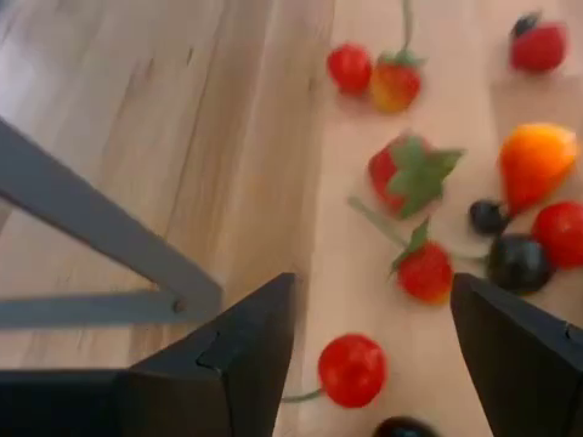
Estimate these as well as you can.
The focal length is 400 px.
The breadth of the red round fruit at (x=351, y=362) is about 2.5 cm.
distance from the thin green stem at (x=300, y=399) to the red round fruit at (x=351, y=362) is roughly 3.0 cm
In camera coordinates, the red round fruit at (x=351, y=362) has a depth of 14.1 cm.
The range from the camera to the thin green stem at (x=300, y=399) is 15.3 cm.
